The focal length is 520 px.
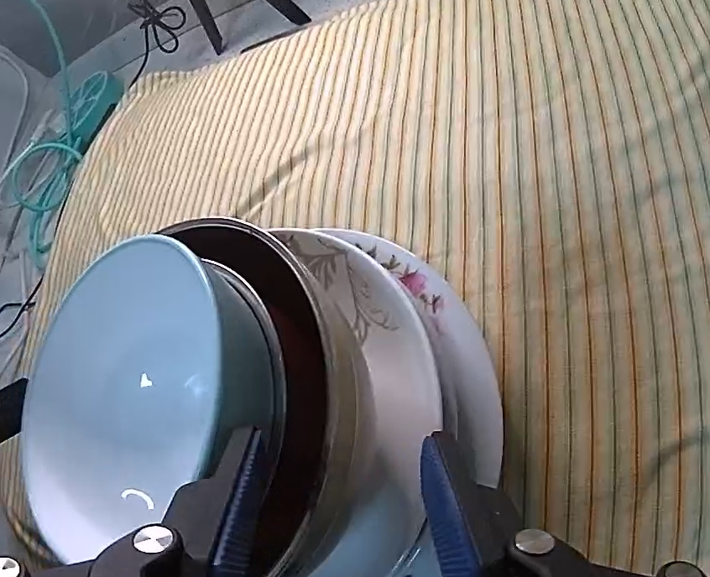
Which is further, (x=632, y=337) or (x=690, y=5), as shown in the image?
(x=690, y=5)

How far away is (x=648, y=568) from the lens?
15.7 centimetres

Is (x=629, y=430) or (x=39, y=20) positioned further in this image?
(x=39, y=20)

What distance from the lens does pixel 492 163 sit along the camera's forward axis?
25.3cm

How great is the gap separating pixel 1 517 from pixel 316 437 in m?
0.476

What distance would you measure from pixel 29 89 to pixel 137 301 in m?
0.697

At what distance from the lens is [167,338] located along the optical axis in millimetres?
157

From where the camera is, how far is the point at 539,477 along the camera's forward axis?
192mm

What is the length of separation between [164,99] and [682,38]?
431 mm

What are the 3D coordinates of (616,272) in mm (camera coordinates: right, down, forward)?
(115, -8, 208)

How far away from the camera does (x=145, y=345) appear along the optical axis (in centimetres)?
16.1

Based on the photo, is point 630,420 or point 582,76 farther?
point 582,76

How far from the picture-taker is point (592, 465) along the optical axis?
0.602 feet

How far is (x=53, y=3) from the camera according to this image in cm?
52.4

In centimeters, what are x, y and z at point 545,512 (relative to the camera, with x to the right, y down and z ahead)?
(7.8, 9.0, 18.5)

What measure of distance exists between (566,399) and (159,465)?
0.158m

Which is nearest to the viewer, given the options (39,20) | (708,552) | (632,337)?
(708,552)

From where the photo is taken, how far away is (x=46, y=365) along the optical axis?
17.1 cm

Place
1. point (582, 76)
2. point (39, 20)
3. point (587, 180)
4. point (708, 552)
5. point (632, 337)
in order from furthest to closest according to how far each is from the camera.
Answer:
point (39, 20) → point (582, 76) → point (587, 180) → point (632, 337) → point (708, 552)

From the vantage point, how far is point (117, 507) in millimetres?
142

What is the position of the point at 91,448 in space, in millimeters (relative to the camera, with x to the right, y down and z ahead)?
(-90, 54, 156)

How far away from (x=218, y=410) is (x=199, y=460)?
1.3 cm

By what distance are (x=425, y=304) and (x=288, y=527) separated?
116 millimetres
